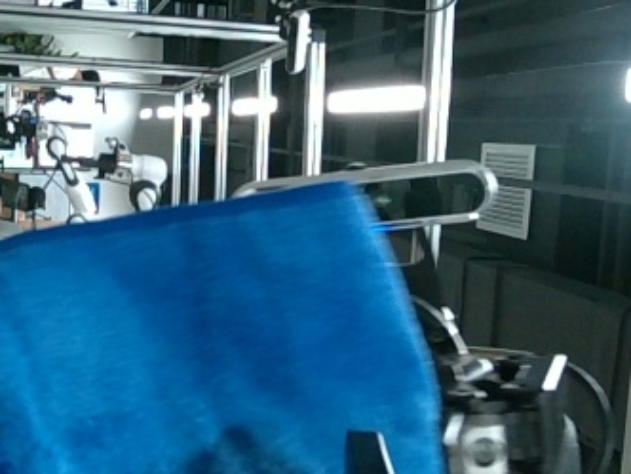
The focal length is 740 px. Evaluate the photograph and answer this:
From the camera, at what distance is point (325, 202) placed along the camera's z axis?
17.1cm

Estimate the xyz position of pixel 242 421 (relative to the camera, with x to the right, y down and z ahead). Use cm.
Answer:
(-1.5, 3.7, 14.7)

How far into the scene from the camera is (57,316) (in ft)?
0.430

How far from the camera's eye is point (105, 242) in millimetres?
142

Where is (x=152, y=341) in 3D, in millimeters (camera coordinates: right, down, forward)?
(-32, 20, 142)

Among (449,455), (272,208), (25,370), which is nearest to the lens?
(25,370)

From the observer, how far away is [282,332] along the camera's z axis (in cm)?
15.8

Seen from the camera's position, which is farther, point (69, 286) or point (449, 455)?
point (449, 455)

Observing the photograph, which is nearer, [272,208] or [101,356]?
[101,356]

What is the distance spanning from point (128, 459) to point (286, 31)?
1339mm

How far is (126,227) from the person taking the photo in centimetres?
14.6

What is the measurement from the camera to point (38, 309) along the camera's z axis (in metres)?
0.129

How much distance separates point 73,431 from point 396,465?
0.070 m

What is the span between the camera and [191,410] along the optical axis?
142mm

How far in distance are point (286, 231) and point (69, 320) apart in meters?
0.053

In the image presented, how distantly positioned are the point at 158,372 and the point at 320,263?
0.146ft

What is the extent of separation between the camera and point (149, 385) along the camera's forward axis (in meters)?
0.139

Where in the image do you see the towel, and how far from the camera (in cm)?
(202, 415), 14.3 cm
